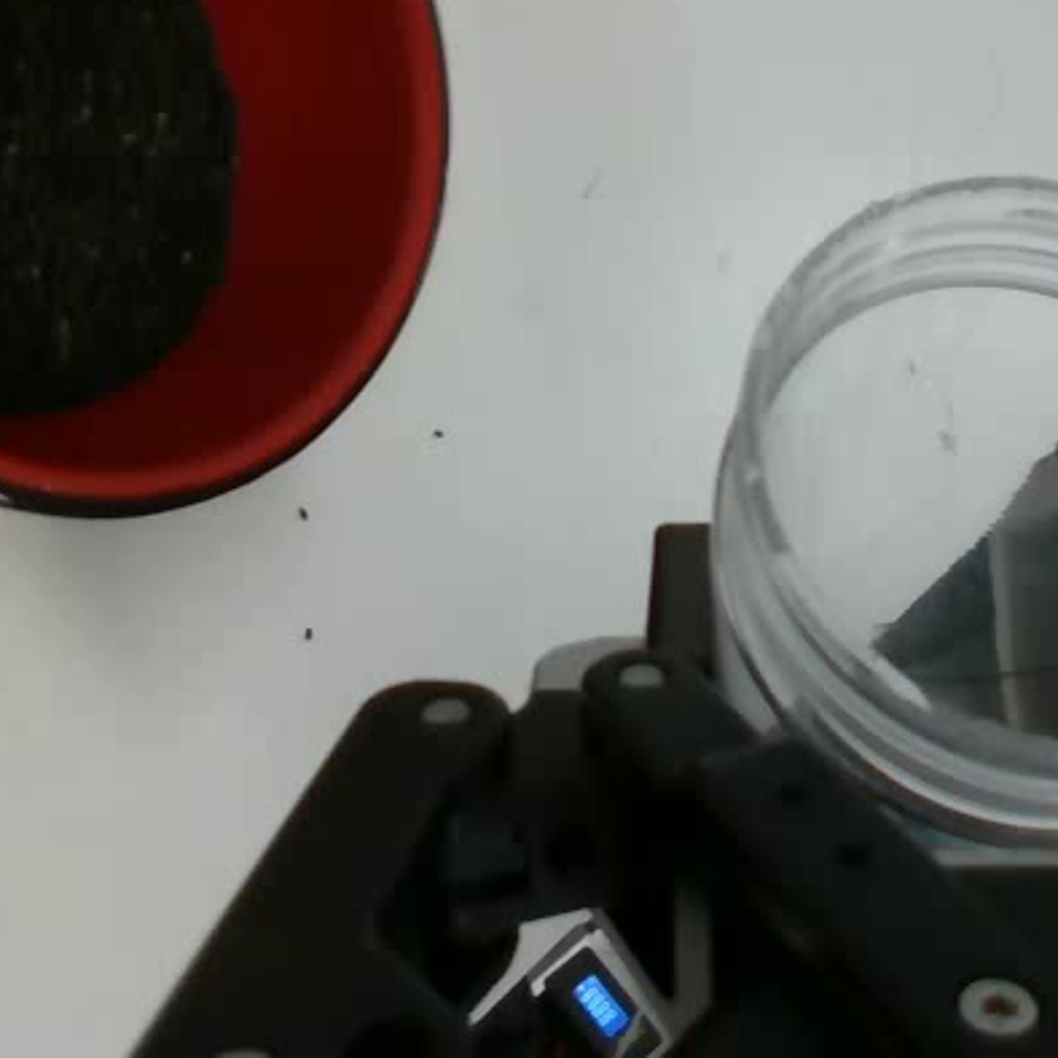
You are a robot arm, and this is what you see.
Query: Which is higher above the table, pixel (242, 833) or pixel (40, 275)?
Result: Pixel (40, 275)
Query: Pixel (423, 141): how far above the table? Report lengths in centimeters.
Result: 6.1 cm
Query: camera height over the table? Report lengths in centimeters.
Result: 32.0 cm
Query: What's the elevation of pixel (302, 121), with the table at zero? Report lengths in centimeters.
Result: 3.3 cm
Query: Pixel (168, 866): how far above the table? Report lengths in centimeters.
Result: 0.0 cm
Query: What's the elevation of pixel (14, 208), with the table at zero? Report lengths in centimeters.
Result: 4.4 cm
